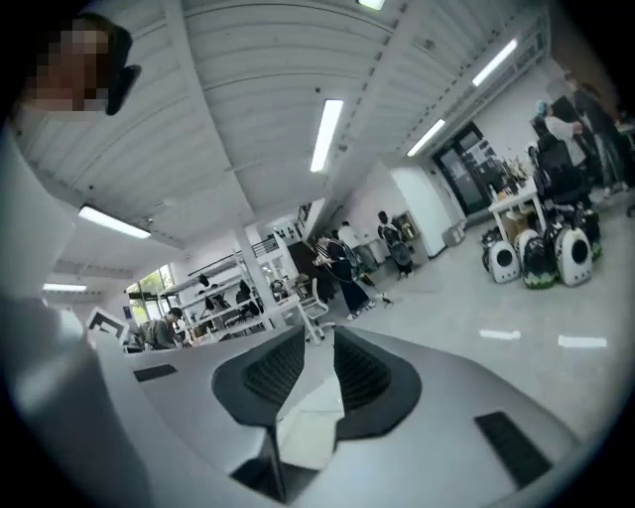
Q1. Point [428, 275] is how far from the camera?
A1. Around 8.1 feet

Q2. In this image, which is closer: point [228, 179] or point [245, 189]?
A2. Point [228, 179]

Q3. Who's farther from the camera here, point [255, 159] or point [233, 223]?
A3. Point [233, 223]

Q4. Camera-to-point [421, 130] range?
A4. Around 8.3 feet

